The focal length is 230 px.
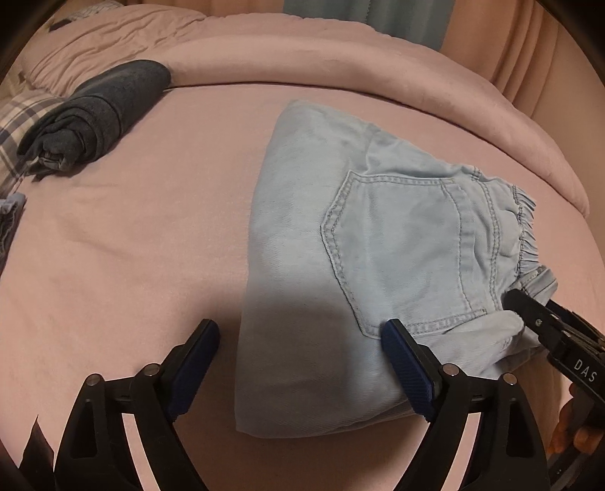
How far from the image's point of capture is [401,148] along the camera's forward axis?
0.15 meters

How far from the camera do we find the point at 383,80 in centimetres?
26.9

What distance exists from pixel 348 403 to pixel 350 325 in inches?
1.35

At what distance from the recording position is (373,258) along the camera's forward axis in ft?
0.40

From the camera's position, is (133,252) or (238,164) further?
(238,164)

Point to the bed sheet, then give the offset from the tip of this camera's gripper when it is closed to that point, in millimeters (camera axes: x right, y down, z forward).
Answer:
[132, 234], offset (-118, -50, 0)

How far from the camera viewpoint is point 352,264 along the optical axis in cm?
11.3

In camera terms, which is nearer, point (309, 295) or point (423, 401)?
point (423, 401)

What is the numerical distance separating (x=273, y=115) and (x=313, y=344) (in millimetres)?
240

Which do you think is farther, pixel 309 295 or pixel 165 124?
pixel 165 124

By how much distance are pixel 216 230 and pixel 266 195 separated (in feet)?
0.14

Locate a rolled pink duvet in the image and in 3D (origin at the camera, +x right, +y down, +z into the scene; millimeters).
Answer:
(340, 64), at (56, -287, 257)

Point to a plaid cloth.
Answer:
(19, 117)

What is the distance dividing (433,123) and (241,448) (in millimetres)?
437

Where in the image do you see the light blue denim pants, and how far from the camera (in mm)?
[302, 234], 110 mm

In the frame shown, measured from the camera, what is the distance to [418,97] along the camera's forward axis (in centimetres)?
27.8

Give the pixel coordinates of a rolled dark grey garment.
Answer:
(98, 113)

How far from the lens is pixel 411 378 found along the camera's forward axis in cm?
7.4

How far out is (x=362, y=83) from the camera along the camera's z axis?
0.28m

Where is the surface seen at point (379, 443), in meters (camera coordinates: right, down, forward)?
(0.039, 0.094, 0.086)

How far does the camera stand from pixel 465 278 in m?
0.12

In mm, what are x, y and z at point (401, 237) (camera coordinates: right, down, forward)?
(57, -11, 127)
